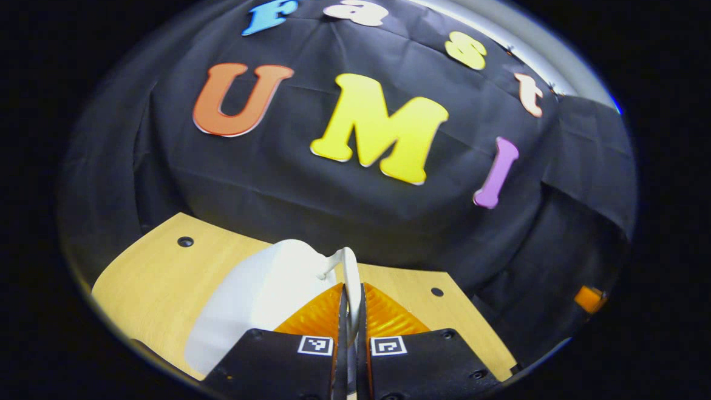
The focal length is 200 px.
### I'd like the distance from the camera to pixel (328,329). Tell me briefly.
I'd estimate 0.069 meters.

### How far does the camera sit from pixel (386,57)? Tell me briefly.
Looks like 0.396 meters.

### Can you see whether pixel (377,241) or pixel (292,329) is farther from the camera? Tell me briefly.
My answer is pixel (377,241).

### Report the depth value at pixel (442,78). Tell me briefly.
Depth: 0.425 meters.

